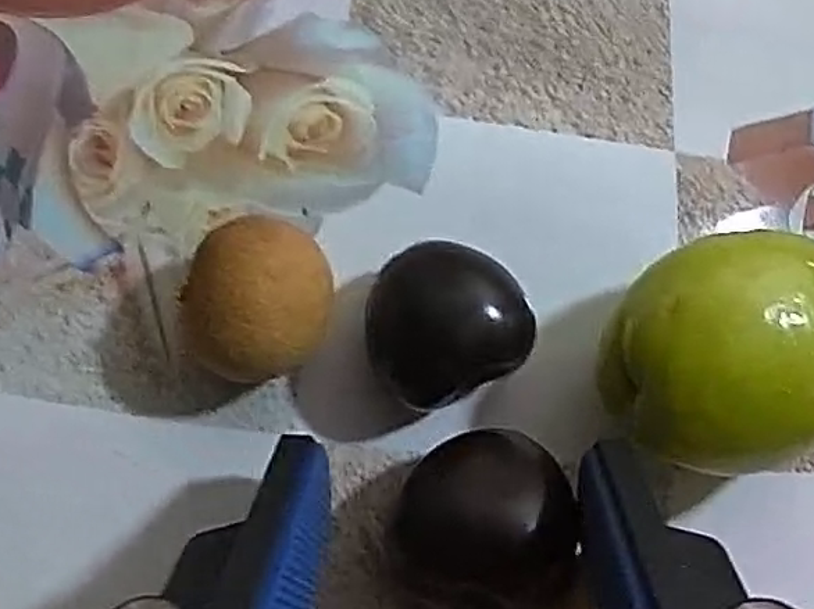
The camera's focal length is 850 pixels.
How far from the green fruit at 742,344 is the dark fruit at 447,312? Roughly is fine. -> Roughly 4 cm.
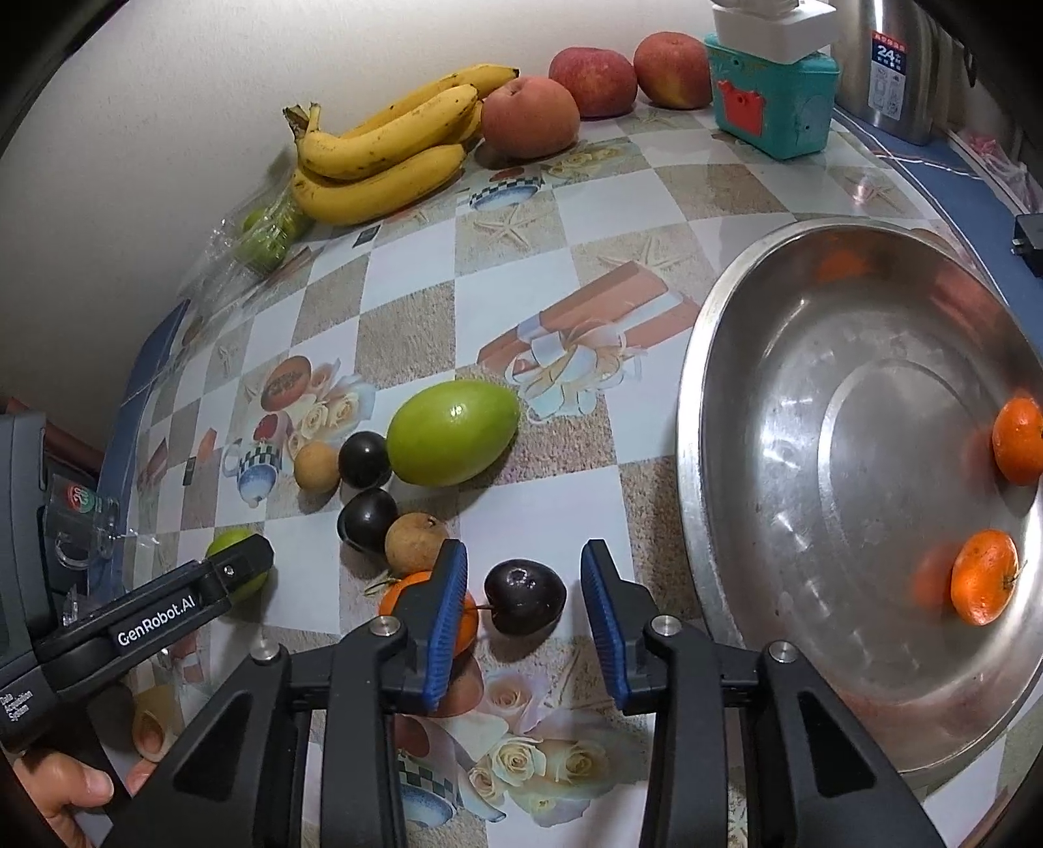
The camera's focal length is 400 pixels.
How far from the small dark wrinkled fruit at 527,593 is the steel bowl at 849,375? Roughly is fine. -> Roughly 16 cm.
